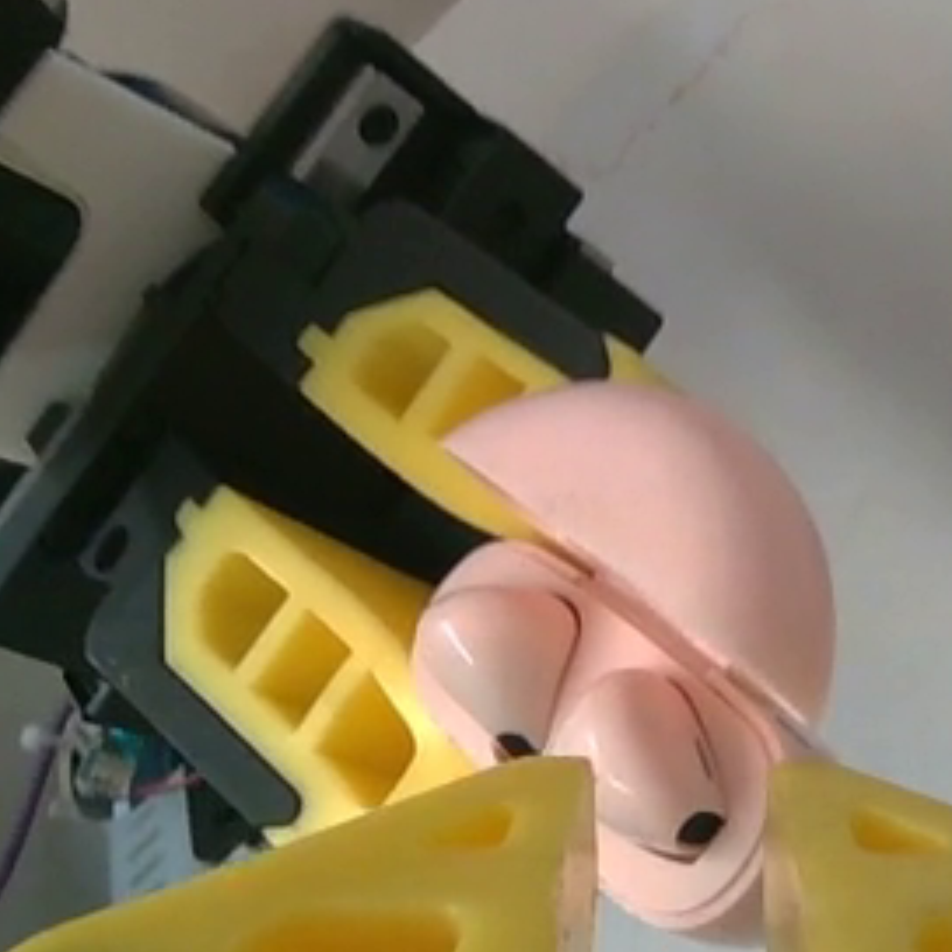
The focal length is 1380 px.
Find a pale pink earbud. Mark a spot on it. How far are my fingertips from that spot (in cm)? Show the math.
Where the fingertips would meet: at (681, 822), depth ≈ 9.4 cm
Pale pink earbud: at (642, 733), depth ≈ 11.4 cm
Ahead = object depth - fingertip depth = 11.4 - 9.4 = 2.0 cm
Right of the fingertips ≈ -0.3 cm
Down from the fingertips ≈ 0.0 cm
Straight-line distance = √(ahead² + right² + down²) = √(2.0² + (-0.3)² + 0.0²) = 2.0 cm
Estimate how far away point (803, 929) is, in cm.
7.2
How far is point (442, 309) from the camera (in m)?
0.157
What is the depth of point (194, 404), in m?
0.175
